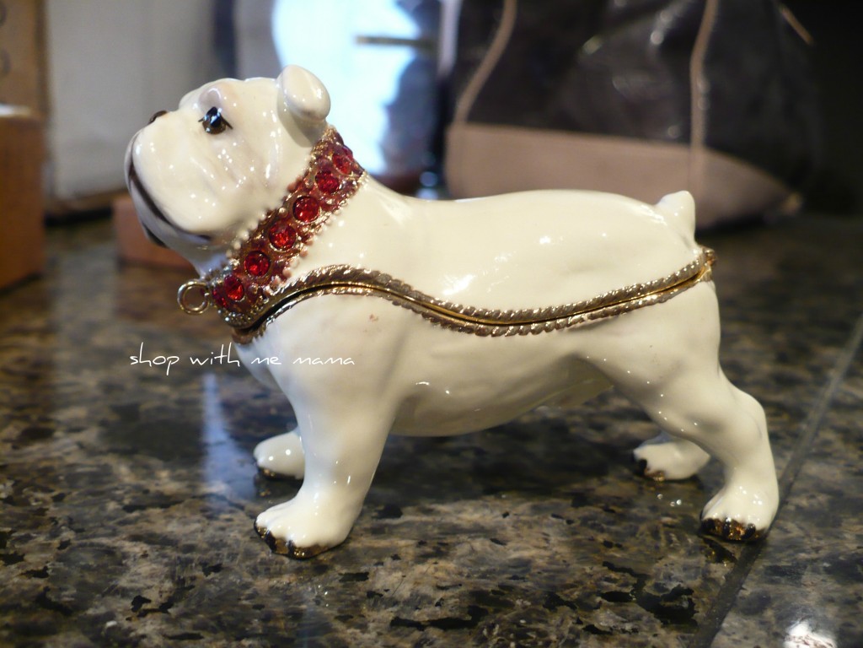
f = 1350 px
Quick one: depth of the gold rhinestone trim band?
approx. 16.0 centimetres

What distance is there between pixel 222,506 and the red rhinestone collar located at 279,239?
approx. 3.8 centimetres

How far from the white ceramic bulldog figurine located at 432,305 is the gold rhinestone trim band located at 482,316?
approx. 0.6 centimetres

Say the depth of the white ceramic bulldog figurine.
approx. 15.9 centimetres

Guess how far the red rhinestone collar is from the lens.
approx. 15.7 centimetres

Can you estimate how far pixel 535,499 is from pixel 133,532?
approx. 5.2 centimetres

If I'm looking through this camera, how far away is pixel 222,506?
approx. 17.2 centimetres

